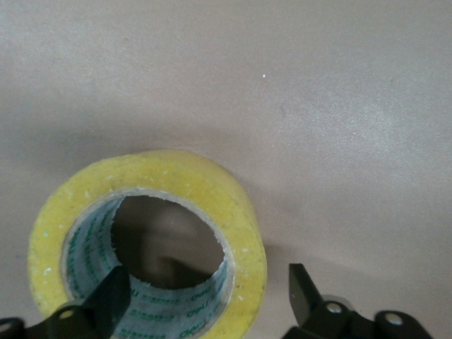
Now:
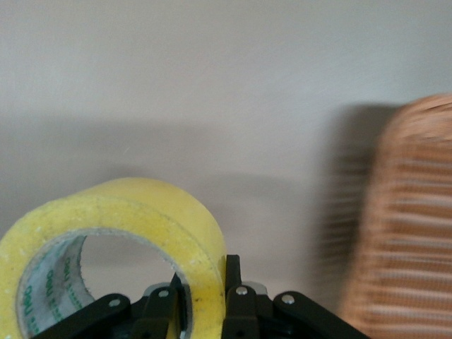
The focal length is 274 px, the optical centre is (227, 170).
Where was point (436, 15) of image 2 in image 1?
out of view
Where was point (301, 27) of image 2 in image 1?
out of view
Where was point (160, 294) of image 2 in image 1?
on the gripper
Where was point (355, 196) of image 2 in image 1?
out of view
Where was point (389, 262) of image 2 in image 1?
out of view
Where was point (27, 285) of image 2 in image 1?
moved
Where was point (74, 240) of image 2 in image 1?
moved
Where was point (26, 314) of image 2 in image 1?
moved
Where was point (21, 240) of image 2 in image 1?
moved
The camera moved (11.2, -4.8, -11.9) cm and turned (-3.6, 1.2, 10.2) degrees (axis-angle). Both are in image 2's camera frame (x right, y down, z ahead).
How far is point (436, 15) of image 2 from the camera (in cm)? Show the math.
Same point in image 1: out of view, so can't triangulate
Depth by eye ≈ 25.4 cm
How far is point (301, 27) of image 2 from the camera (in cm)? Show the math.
Same point in image 1: out of view, so can't triangulate
Depth by eye ≈ 25.3 cm
